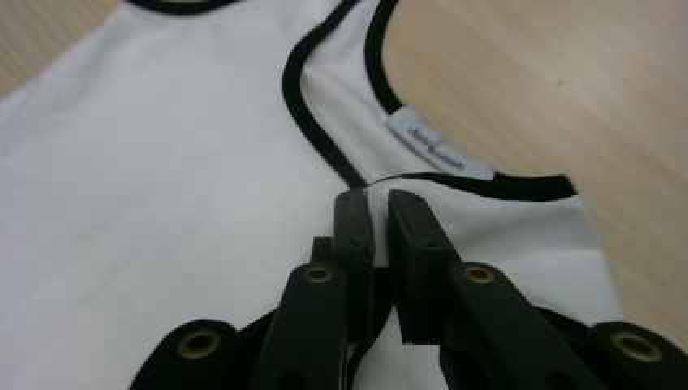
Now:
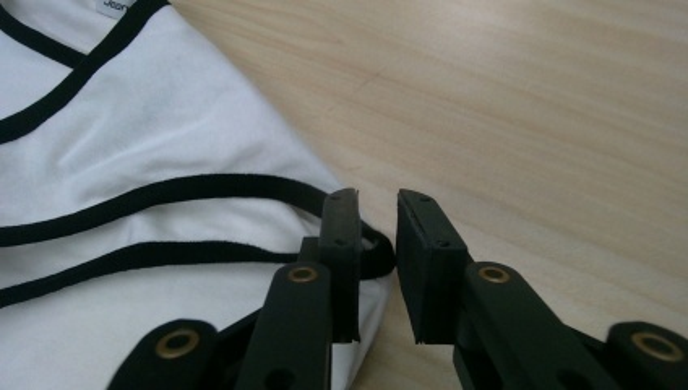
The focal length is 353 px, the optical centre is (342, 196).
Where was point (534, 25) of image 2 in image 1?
out of view
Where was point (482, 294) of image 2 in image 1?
on the gripper
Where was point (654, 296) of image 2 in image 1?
out of view
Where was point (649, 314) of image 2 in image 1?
out of view
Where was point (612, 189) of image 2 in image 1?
out of view
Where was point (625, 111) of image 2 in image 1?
out of view
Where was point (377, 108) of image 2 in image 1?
out of view
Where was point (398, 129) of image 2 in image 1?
out of view
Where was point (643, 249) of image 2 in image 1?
out of view
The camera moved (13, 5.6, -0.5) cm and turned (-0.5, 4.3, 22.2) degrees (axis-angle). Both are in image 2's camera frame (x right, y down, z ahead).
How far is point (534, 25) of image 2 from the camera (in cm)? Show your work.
Same point in image 1: out of view, so can't triangulate
Depth ≈ 15.7 cm
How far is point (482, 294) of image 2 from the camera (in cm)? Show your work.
Same point in image 1: it moves with the camera, so can't triangulate
Depth ≈ 6.6 cm
